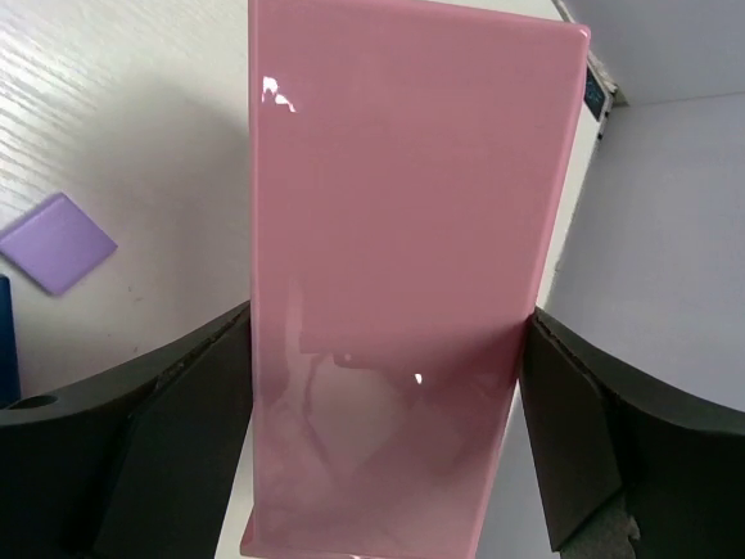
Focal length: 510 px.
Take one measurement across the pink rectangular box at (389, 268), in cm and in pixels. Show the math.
Real size ~ 7.0 cm
Edge pixels: (254, 267), (542, 271)
Size in the image = sqrt((542 - 254)**2 + (271 - 267)**2) = 288 px
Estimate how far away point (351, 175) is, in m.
0.113
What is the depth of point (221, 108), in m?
0.249
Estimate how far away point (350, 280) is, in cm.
12.2
